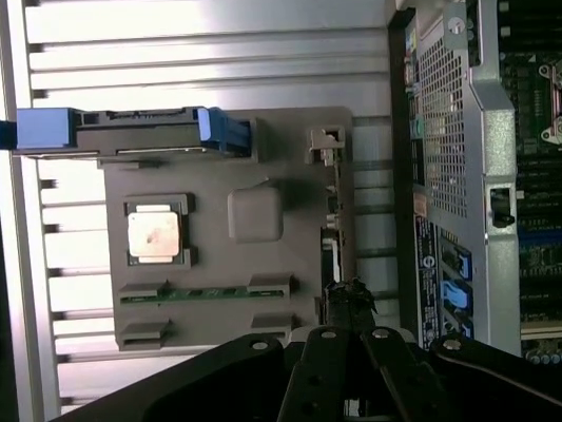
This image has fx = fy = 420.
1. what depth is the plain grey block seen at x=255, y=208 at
22.7 centimetres
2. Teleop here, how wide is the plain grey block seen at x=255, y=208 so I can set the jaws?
2.9 centimetres
